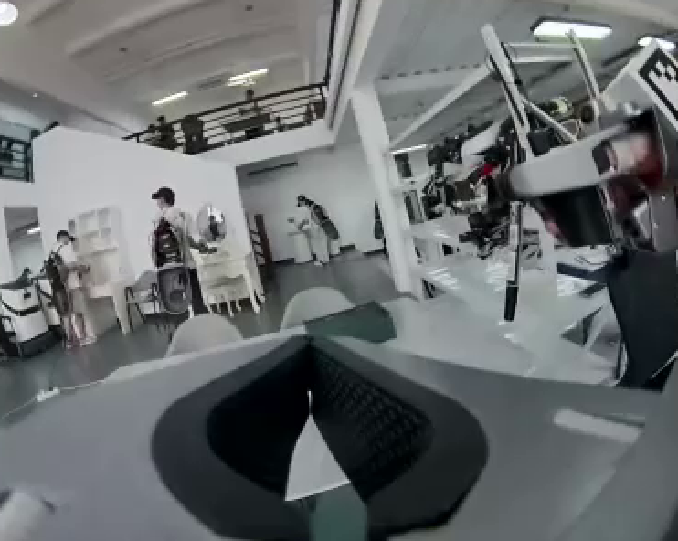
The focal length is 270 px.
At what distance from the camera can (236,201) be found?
12.594ft

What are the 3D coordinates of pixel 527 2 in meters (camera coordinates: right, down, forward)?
(2.071, -2.551, 1.706)

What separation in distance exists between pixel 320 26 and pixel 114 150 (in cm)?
507.7

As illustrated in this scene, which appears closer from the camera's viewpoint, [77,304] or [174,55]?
[77,304]

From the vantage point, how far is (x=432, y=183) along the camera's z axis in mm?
1757

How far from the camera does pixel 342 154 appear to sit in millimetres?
5441

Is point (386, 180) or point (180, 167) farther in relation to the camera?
point (180, 167)

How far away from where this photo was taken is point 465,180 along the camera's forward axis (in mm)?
1430

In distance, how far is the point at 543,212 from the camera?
219mm

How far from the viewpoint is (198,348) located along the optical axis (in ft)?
3.816

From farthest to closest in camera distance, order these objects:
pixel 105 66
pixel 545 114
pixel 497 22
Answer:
1. pixel 105 66
2. pixel 497 22
3. pixel 545 114

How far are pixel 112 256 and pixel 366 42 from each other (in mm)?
4644

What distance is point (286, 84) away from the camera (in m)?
7.983

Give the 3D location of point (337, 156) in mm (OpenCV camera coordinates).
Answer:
(-9, -2382, 5433)

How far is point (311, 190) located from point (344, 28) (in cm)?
372.1

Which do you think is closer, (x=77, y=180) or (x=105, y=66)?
(x=77, y=180)

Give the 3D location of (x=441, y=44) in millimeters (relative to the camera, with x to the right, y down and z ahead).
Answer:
(1293, -2546, 2460)

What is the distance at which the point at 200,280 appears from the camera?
12.014 ft

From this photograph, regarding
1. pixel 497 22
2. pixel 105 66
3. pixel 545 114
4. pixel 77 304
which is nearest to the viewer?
pixel 545 114

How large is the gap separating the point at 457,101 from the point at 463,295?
56.39 inches

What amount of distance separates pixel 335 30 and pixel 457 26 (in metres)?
1.959

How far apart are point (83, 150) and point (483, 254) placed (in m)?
5.770

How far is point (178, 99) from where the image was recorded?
701.5 centimetres
